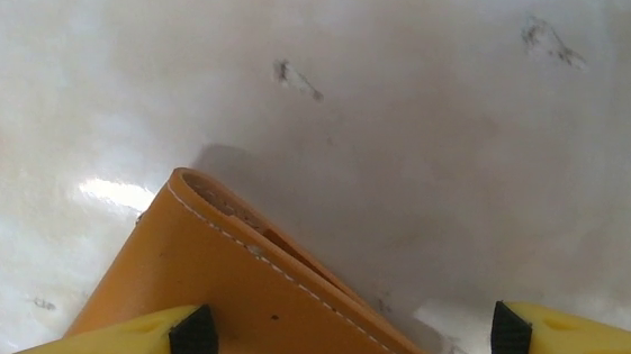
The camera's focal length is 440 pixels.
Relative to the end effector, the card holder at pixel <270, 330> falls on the left.
